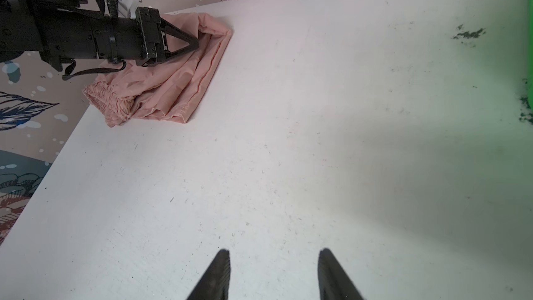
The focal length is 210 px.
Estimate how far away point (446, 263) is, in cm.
17.4
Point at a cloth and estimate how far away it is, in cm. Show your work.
Pixel: (160, 92)
Opposite edges: (112, 126), (221, 23)
Apparent size = sqrt((221 - 112)^2 + (126 - 23)^2) = 150 px
Physical size: about 30.6 cm
Distance from the camera = focal length * physical size / apparent size = 210 * 30.6 / 150 = 42.8 cm
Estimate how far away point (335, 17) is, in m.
0.332
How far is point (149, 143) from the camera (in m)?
0.393
